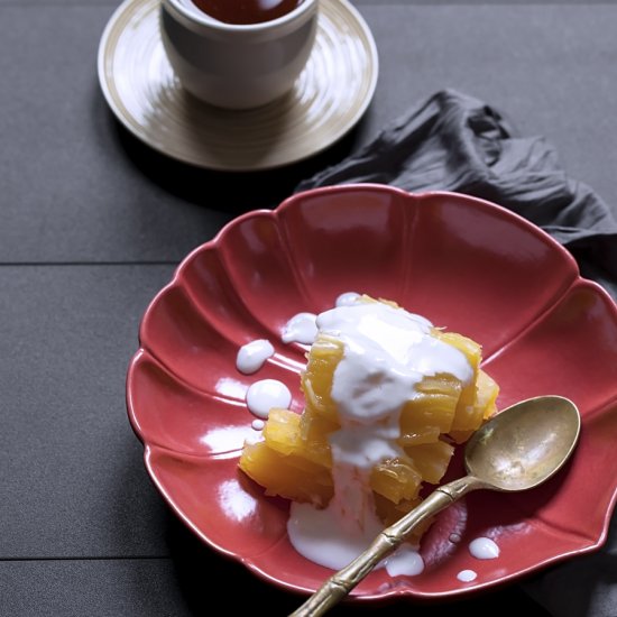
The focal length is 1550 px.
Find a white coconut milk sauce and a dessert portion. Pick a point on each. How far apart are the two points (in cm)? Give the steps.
White coconut milk sauce: pixel (368, 418), depth: about 53.7 cm
Dessert portion: pixel (369, 426), depth: about 53.9 cm
Difference across the image: about 0.3 cm
Depth difference = 53.9 - 53.7 = 0.2 cm
Straight-line distance = sqrt(difference across the image^2 + depth difference^2) = sqrt(0.3^2 + 0.2^2) = 0.4 cm
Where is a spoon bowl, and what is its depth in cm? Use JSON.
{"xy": [524, 443], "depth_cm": 56.6}
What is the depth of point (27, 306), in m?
0.629
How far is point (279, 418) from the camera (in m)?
0.555
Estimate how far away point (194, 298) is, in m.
0.596
